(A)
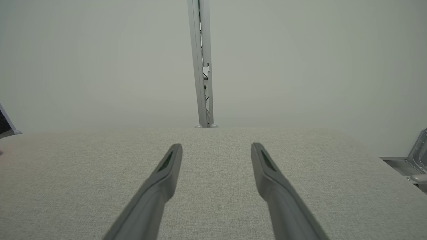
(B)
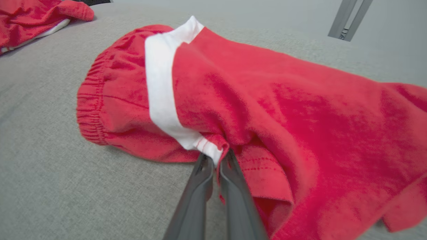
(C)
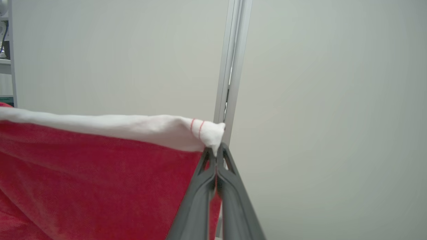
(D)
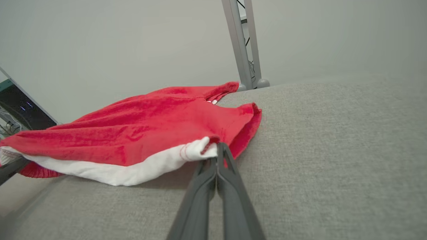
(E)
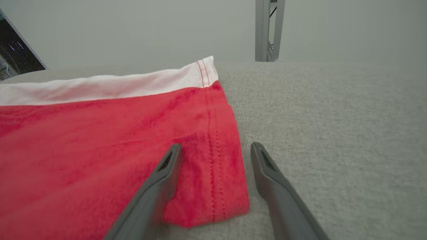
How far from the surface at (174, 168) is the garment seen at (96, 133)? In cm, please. about 8.7 cm
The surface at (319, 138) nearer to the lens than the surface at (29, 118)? yes
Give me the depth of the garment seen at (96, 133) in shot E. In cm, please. about 13.2 cm
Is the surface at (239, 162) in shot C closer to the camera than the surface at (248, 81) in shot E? no
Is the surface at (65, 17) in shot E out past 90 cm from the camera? no
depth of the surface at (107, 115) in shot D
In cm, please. about 24.6 cm
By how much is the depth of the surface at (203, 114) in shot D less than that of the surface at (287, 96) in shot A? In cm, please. 50.7 cm
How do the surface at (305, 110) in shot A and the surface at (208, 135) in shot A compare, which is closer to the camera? the surface at (208, 135) in shot A
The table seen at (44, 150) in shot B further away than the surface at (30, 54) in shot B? no
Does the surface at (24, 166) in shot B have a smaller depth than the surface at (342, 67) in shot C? yes
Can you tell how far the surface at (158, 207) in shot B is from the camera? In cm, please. about 11.5 cm
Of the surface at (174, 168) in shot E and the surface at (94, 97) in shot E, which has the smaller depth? the surface at (174, 168) in shot E
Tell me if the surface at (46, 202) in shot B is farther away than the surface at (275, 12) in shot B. no
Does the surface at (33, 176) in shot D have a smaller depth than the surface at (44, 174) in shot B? no
